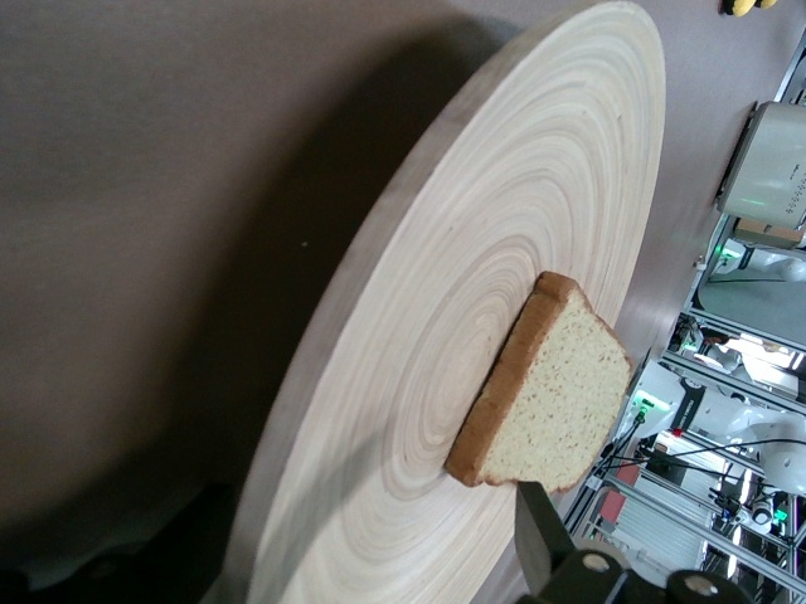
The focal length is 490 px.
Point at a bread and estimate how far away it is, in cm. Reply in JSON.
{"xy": [544, 412], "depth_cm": 26.9}
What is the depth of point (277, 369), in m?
0.143
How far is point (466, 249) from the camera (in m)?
0.170
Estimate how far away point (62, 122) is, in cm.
7.7
